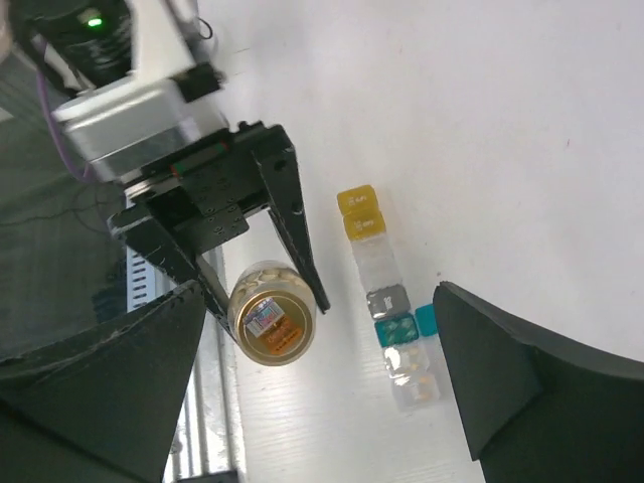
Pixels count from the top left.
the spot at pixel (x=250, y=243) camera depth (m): 0.46
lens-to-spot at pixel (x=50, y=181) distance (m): 0.94
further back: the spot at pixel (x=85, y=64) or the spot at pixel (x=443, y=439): spot at pixel (x=443, y=439)
